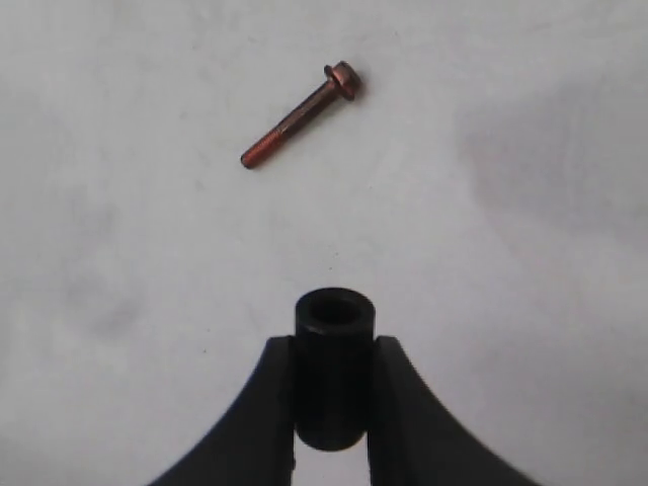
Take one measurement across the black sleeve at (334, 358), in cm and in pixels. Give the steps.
True size ≈ 3.5 cm
Edges: (334, 288), (334, 451)
Size in the image = 451 − 288 = 163 px
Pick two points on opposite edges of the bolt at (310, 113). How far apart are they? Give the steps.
True size ≈ 5.8 cm
Edges: (269, 157), (353, 68)
Size in the image = √((353 − 269)² + (157 − 68)²) = 122 px
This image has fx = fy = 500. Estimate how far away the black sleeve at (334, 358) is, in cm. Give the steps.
Depth = focal length × true size ÷ size in the image = 500 × 3.5 ÷ 163 = 10.7 cm
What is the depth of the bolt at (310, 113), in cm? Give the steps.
Depth = focal length × true size ÷ size in the image = 500 × 5.8 ÷ 122 = 23.8 cm
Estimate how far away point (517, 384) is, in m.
0.22
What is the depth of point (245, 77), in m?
0.24
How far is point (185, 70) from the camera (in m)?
0.25
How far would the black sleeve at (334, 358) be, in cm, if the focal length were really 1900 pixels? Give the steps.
Depth = focal length × true size ÷ size in the image = 1900 × 3.5 ÷ 163 = 40.8 cm
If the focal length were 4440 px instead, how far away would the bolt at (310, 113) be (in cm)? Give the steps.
Depth = focal length × true size ÷ size in the image = 4440 × 5.8 ÷ 122 = 211.1 cm
